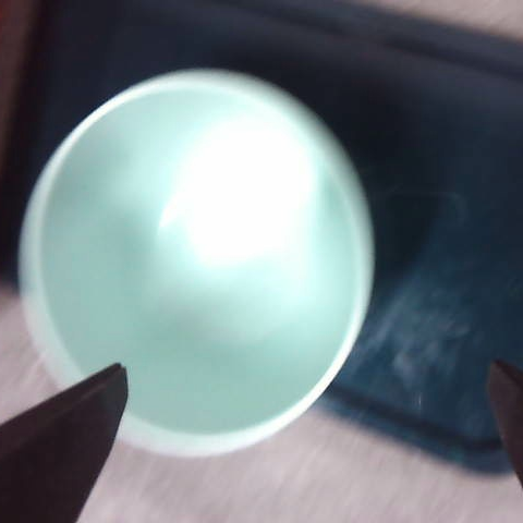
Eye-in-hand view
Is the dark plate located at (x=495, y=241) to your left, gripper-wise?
No

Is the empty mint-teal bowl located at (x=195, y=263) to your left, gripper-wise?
Yes

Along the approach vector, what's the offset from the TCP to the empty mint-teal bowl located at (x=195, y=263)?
Roughly 10.0 cm.

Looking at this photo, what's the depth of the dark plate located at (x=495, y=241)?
The depth is 19.4 cm.

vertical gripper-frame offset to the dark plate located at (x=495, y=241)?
0.9 cm up in the tool frame.

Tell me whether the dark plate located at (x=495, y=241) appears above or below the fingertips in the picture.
In the picture, the dark plate located at (x=495, y=241) is above the fingertips.

